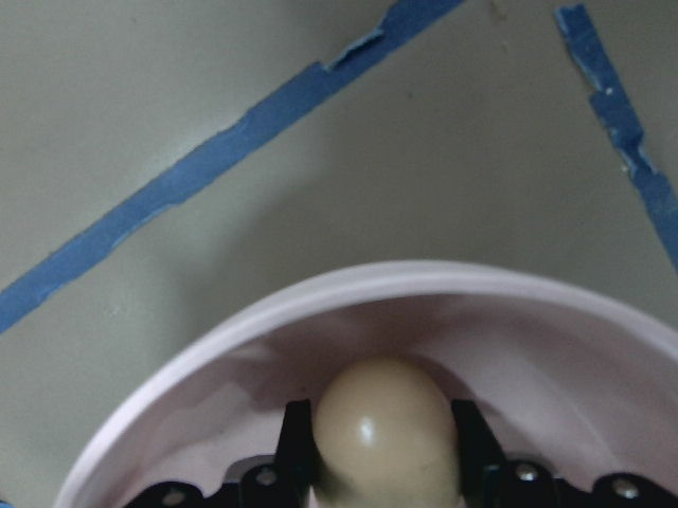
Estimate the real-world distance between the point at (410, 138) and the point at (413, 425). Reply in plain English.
About 0.080 metres, straight-line.
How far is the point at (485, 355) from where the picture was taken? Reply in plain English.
Estimated at 0.157 metres.
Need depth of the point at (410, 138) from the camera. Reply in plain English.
Approximately 0.142 metres.
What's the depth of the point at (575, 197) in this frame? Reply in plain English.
0.149 metres from the camera.
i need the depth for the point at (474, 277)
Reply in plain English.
0.150 metres or so.
